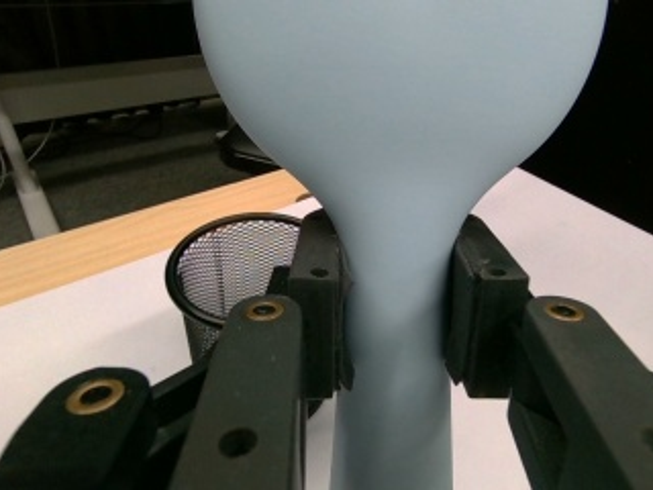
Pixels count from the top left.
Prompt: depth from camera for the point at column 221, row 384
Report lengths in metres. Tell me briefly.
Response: Approximately 0.056m.

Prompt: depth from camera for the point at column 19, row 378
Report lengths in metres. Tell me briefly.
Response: Approximately 0.282m.

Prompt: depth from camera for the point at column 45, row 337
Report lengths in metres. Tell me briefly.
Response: Approximately 0.306m.

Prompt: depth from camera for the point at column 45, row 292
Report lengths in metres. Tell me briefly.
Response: Approximately 0.338m.

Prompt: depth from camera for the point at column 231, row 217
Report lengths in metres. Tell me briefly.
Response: Approximately 0.257m.

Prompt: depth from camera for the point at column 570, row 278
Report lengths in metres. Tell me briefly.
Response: Approximately 0.385m.

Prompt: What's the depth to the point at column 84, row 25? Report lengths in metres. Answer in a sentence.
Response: The depth is 1.573m.

